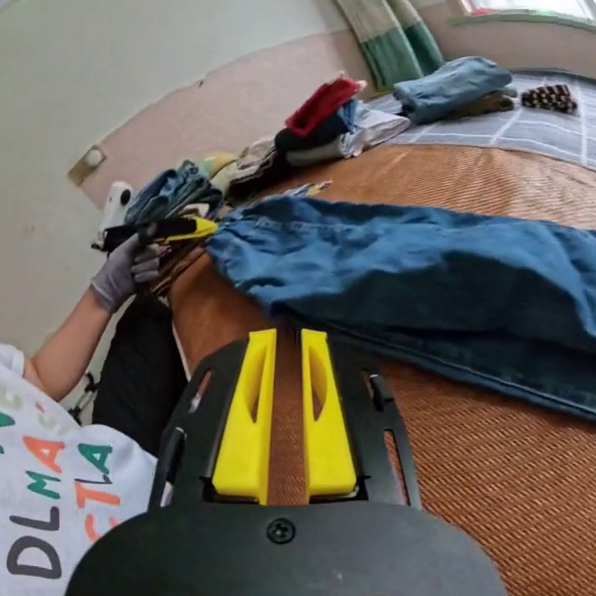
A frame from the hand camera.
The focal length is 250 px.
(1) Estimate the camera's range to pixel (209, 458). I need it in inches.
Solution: about 2.3 inches
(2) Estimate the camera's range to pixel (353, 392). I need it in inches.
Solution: about 3.2 inches
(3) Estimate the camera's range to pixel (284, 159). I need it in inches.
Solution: about 27.8 inches
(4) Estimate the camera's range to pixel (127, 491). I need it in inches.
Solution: about 8.1 inches
